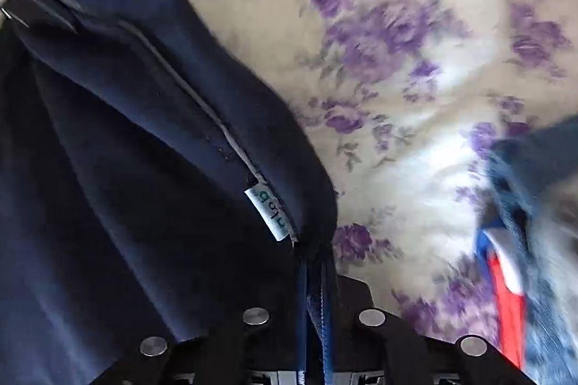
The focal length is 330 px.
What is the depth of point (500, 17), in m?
0.14
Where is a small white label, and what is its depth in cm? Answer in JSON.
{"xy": [264, 200], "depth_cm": 11.7}
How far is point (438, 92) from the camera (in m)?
0.14
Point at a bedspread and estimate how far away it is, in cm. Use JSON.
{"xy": [401, 72], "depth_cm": 13.9}
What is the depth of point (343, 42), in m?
0.14
